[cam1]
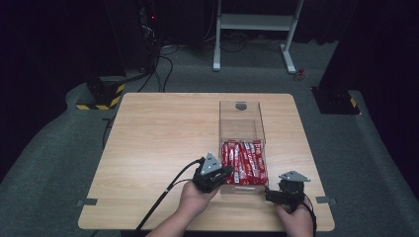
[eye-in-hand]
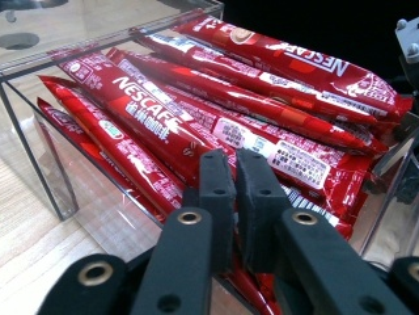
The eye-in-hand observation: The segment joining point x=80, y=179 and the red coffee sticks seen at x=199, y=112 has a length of 66 millimetres.
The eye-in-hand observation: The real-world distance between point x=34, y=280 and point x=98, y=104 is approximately 112 millimetres.
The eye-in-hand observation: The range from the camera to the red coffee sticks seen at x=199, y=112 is 140 millimetres.
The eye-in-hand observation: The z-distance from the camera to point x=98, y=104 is 136 millimetres.
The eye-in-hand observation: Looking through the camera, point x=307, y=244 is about 62 millimetres away.
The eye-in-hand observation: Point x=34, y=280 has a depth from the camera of 163 millimetres.
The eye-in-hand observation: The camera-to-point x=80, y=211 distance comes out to 170 millimetres.
